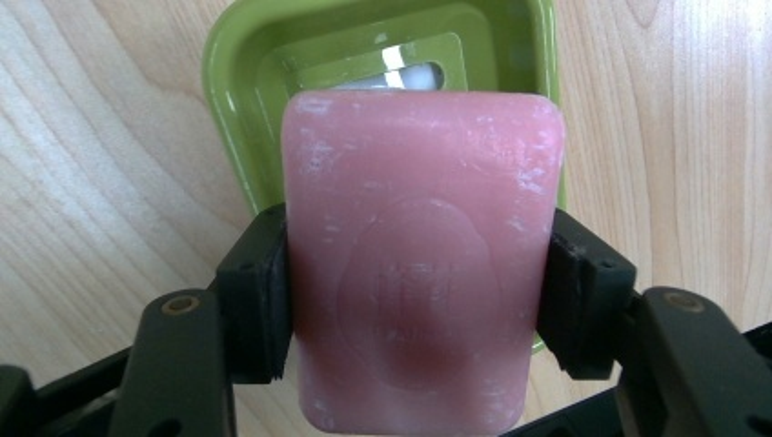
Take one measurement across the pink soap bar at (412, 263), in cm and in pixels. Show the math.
Actual span ~ 5.2 cm
Edge pixels: (290, 263), (543, 263)
Apparent span = 543 - 290 = 253 px
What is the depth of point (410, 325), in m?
0.081
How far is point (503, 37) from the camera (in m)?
0.117
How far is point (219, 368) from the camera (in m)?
0.055
